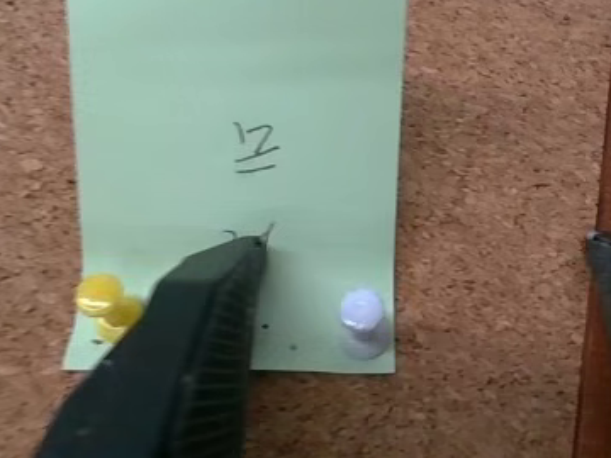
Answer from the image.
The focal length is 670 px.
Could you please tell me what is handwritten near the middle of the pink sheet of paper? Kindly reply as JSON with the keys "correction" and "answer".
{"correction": "The sheet of paper is pale green, not pink.", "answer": "It appears to be the number 12, with two lines drawn beneath it."}
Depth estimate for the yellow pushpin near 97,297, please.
approximately 3.8 inches
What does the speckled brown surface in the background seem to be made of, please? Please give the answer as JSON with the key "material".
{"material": "cork"}
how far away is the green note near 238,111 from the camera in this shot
approximately 4.1 inches
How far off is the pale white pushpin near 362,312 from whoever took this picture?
approximately 3.8 inches
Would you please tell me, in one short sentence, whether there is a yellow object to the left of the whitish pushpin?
Yes, there is a yellow pushpin to its left.
